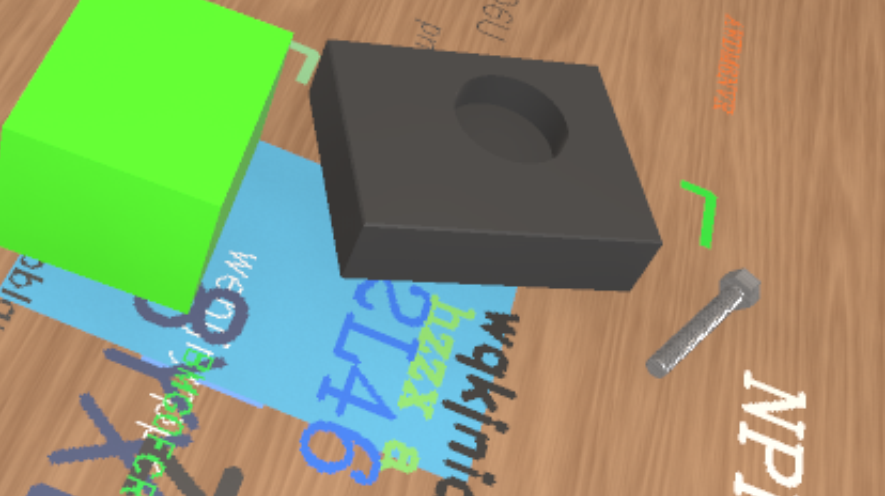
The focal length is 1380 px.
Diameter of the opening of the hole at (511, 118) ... 2.7 cm
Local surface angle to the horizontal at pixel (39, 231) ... 90 degrees
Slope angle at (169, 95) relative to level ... 0 degrees
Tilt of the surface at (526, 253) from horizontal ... 90 degrees
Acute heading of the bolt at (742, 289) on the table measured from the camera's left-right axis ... 49 degrees
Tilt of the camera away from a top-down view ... 44 degrees
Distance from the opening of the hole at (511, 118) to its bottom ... 0.9 cm
